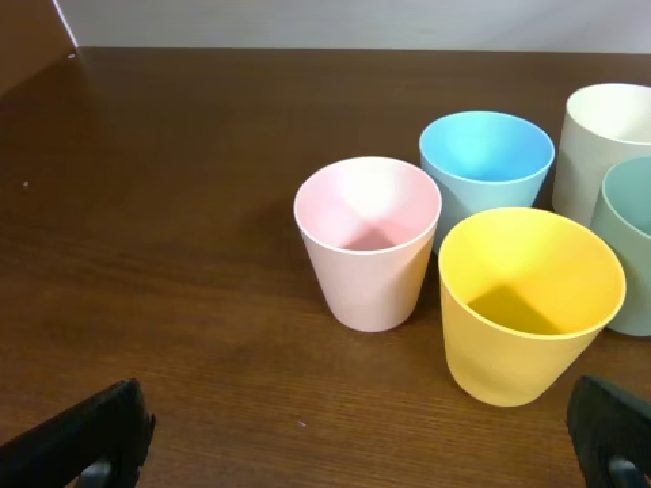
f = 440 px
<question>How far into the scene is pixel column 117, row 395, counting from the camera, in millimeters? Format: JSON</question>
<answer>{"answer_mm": 88}</answer>
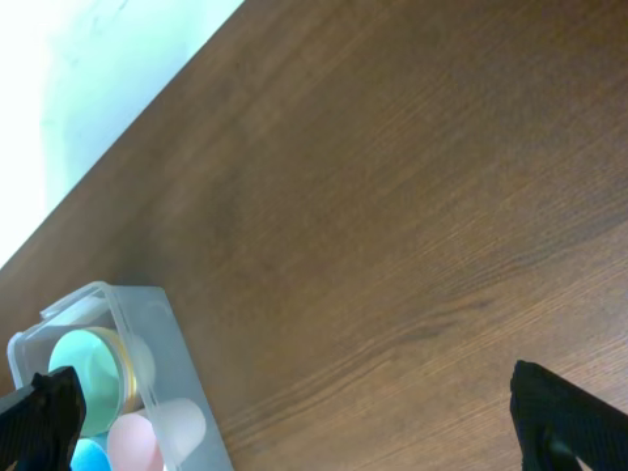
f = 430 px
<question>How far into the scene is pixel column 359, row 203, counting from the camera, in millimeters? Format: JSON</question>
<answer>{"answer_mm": 427}</answer>
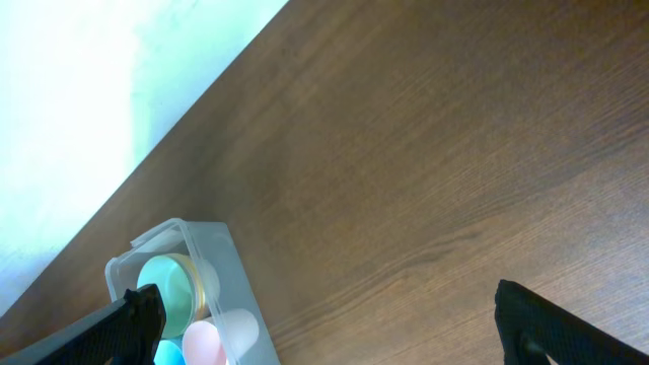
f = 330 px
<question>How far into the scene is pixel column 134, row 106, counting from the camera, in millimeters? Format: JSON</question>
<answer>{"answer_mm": 508}</answer>
